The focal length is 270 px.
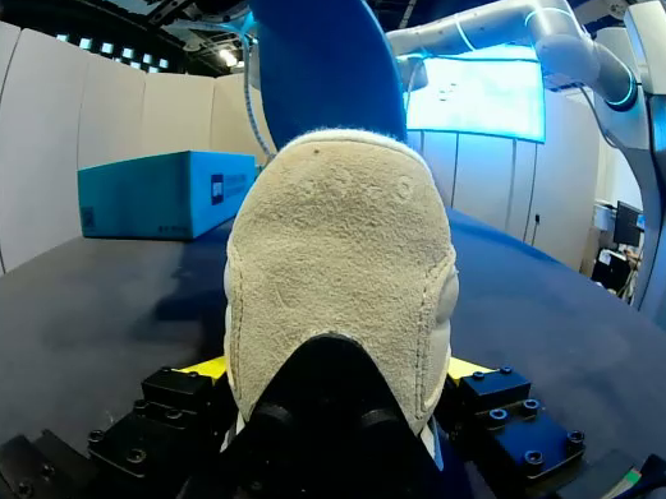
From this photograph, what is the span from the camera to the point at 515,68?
1.09 metres

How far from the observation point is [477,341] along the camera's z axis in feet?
0.58

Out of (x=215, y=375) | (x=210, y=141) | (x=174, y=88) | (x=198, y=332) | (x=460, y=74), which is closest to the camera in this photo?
(x=215, y=375)

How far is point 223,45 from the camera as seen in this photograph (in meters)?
3.68

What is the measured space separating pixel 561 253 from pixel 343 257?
9.416ft

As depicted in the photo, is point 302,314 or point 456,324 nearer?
point 302,314

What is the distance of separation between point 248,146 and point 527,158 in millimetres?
2578

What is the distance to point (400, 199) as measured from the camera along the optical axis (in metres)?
0.07

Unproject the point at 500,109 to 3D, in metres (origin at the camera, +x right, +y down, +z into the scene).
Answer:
(1.016, -0.865, 1.255)

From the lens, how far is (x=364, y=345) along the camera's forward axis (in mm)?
68

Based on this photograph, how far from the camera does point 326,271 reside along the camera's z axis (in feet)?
0.23

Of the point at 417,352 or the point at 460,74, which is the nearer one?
the point at 417,352

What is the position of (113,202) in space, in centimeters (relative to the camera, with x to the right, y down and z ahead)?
(-39.2, -8.5, 35.8)

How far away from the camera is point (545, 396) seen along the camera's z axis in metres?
0.11

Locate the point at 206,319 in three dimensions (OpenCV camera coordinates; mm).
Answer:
(-100, 55, 192)

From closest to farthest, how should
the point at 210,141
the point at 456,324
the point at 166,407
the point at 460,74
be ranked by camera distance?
the point at 166,407, the point at 456,324, the point at 460,74, the point at 210,141

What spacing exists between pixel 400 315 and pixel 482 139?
2.33 meters

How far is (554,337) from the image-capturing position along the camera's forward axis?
0.17m

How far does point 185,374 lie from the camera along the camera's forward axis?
0.08m

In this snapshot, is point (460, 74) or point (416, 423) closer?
point (416, 423)

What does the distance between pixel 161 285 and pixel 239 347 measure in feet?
0.73

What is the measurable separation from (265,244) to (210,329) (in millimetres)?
141

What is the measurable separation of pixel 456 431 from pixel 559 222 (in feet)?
8.98
